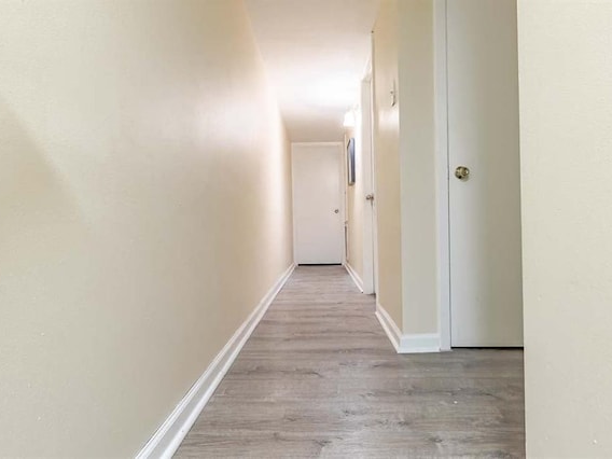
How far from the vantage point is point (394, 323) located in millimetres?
2080

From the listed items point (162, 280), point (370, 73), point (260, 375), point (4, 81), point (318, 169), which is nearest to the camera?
point (4, 81)

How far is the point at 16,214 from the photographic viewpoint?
0.58 meters

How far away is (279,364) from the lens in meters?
1.76

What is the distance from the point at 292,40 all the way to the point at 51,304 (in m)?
2.58

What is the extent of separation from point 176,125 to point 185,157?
0.39 feet

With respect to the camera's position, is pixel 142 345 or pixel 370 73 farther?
pixel 370 73

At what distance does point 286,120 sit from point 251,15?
236 centimetres

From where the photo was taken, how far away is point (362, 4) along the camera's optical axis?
2.33 m

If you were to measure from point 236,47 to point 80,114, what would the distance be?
1590 millimetres

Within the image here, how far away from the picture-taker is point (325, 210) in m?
6.23

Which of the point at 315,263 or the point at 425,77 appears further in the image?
the point at 315,263

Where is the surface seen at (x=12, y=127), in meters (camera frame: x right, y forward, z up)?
(-0.42, 0.57, 0.15)

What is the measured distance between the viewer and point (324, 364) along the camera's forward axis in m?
1.74

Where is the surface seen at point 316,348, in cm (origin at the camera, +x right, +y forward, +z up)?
(5, 198, -60)

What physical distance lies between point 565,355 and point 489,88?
1.55 m

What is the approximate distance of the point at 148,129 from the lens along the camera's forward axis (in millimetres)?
1030

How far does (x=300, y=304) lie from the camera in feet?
10.4

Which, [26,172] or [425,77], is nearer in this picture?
[26,172]

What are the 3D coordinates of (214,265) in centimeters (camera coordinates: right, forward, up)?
(-38, 163, -15)

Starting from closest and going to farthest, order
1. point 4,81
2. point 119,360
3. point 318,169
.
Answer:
1. point 4,81
2. point 119,360
3. point 318,169

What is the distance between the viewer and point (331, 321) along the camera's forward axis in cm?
256

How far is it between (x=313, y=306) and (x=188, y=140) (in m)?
2.01
